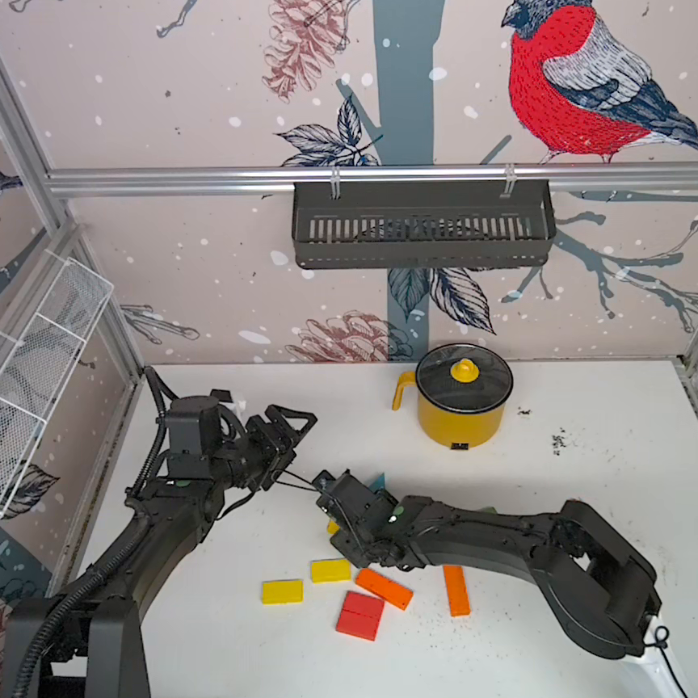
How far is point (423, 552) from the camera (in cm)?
67.7
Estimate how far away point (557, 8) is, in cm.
80.2
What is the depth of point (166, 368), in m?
1.258
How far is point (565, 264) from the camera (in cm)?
107.9
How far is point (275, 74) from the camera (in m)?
0.855
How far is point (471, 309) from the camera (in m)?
1.185
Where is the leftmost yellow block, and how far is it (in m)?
(283, 591), 0.920 m
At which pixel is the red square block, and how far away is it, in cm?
(360, 615), 90.7 cm
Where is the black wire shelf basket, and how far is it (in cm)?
(382, 224), 107.5 cm
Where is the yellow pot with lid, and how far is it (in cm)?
(461, 393), 104.4 cm
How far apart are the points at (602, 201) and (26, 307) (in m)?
0.932
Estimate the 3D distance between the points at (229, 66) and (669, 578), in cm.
103.0
